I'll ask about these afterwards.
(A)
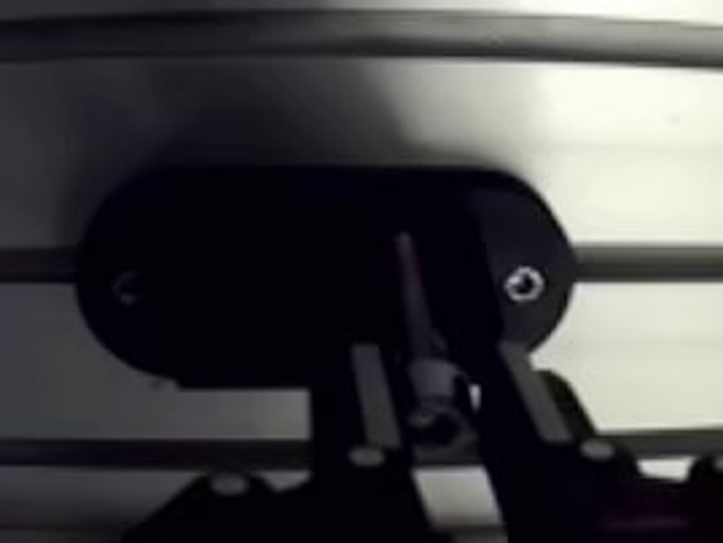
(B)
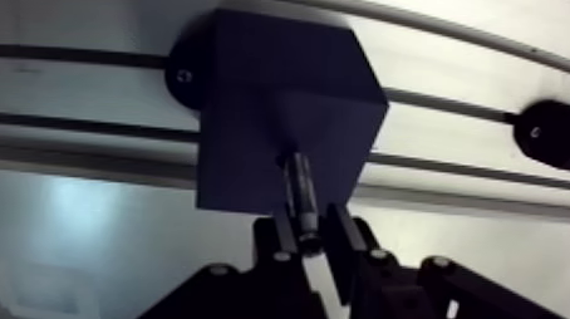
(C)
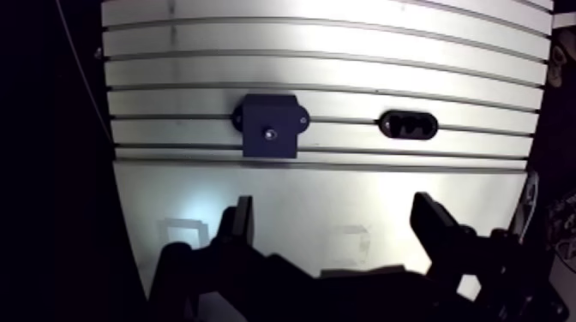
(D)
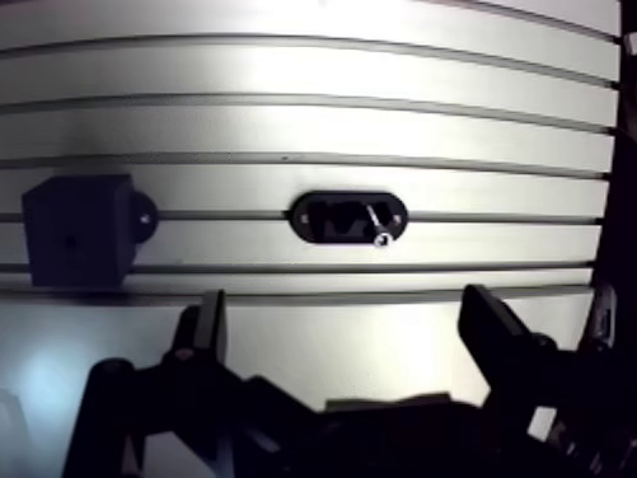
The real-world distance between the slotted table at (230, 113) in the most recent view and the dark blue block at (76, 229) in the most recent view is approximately 15.5 cm.
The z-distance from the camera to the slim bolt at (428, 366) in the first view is 17.7 cm.
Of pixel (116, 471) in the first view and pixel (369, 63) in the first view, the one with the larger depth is pixel (116, 471) in the first view.
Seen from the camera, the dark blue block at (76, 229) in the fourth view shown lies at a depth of 32.5 cm.
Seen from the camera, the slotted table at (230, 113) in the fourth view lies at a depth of 38.7 cm.
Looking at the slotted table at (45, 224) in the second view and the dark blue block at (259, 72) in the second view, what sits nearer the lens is the dark blue block.
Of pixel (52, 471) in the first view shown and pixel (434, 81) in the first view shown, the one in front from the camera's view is pixel (434, 81) in the first view shown.
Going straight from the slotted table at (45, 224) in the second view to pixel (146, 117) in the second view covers 11.9 cm.
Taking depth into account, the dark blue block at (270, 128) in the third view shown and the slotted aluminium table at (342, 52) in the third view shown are 16.0 cm apart.
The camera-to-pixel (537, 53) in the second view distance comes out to 28.0 cm.
